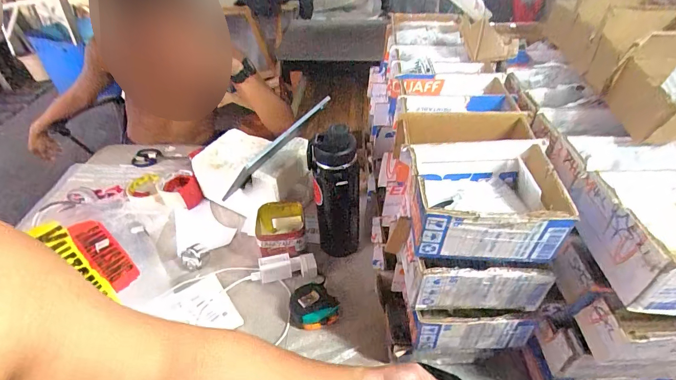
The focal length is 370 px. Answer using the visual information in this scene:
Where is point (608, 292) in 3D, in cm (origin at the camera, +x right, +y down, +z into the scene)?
(28.6, 10.9, 39.2)

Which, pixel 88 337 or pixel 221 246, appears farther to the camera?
pixel 221 246

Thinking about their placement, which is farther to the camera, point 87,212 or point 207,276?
point 87,212

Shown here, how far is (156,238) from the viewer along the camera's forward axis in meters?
0.825

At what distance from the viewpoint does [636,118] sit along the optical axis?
17.68 inches

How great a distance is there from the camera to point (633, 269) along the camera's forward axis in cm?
35.6

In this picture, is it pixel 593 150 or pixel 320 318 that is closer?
pixel 593 150

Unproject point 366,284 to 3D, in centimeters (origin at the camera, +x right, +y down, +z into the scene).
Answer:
(5.5, 18.0, 70.1)

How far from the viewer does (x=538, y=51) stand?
0.685m

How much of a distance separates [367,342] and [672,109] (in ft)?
1.683

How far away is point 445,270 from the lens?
16.48 inches

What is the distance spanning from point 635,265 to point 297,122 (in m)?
0.534

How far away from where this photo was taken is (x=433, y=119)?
510 mm

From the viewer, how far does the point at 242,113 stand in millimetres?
1204

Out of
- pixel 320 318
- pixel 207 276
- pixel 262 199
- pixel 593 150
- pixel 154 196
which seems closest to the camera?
pixel 593 150

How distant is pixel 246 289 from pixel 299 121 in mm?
334

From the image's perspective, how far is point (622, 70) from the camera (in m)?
0.478

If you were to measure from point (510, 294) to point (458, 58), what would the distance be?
1.392 ft

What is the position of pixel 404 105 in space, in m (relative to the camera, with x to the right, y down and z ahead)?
(0.101, -0.128, 0.558)

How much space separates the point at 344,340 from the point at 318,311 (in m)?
0.065

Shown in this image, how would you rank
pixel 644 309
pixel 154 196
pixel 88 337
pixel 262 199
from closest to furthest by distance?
pixel 88 337
pixel 644 309
pixel 262 199
pixel 154 196

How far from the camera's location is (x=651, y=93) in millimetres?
428

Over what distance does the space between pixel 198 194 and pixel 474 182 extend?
25.66 inches
